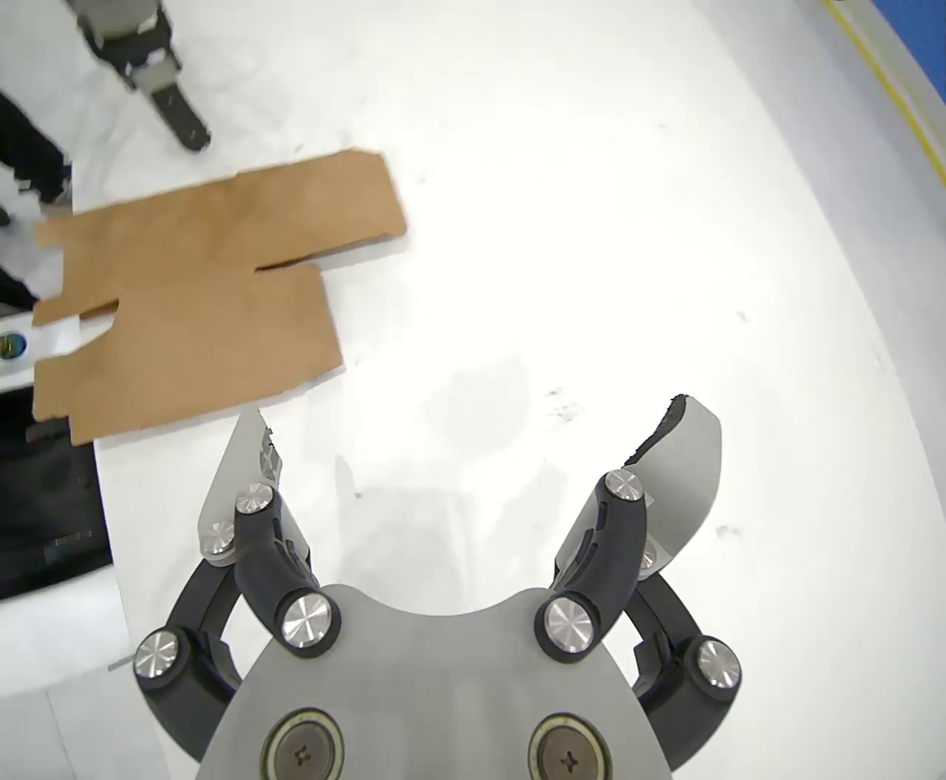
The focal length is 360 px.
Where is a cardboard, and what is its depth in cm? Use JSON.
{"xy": [198, 348], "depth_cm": 21.3}
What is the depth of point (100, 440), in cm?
21.0
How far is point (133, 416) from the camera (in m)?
0.204
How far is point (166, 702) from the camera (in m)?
0.062
